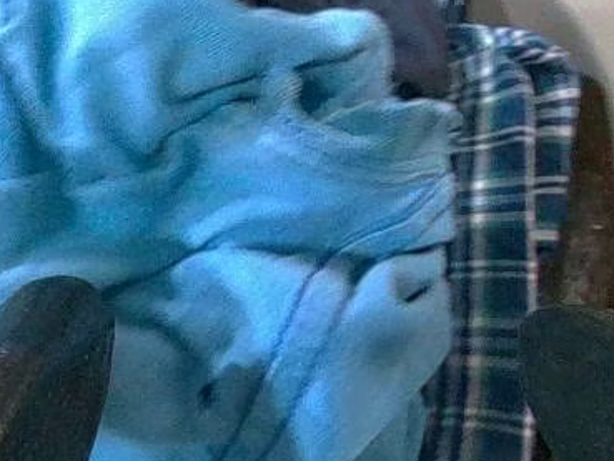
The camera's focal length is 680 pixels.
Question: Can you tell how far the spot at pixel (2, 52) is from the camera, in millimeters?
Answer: 124 mm

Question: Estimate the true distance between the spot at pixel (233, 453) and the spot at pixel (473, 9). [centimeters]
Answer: 19.4 cm

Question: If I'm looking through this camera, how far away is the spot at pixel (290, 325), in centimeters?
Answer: 12.6 cm

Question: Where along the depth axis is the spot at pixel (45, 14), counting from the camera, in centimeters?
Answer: 12.7 cm

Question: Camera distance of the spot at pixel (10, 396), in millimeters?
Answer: 65 mm

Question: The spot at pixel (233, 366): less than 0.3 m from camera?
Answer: yes

